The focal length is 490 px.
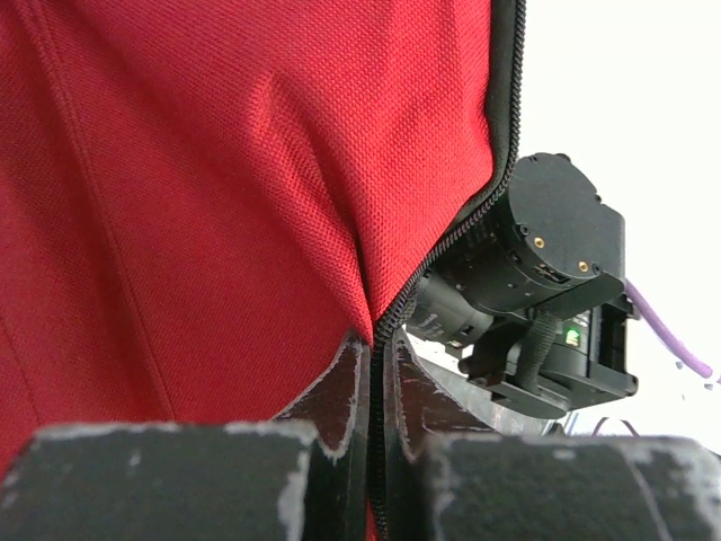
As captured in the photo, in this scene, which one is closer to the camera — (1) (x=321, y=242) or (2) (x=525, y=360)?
(1) (x=321, y=242)

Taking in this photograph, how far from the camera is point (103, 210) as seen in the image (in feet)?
0.575

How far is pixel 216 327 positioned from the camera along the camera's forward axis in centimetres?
17.5

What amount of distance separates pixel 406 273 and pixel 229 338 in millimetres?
75

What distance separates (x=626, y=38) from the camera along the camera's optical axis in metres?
0.652

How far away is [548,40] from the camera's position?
0.707 meters

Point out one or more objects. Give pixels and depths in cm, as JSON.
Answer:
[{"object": "student bag", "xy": [181, 170], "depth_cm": 15.7}]

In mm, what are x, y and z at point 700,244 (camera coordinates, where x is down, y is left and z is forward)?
(-40, -509, 699)

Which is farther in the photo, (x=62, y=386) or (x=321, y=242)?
(x=62, y=386)

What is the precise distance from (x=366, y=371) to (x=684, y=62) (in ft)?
2.420

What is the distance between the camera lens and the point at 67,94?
16.1cm

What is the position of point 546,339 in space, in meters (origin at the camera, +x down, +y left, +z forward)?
(0.033, -0.089, 0.228)

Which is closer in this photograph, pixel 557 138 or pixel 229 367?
pixel 229 367

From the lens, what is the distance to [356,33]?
120mm

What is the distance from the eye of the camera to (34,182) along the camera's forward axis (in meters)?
0.178

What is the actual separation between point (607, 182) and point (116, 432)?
82.8 cm

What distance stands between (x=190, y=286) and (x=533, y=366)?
162mm

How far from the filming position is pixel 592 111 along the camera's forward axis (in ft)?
2.334
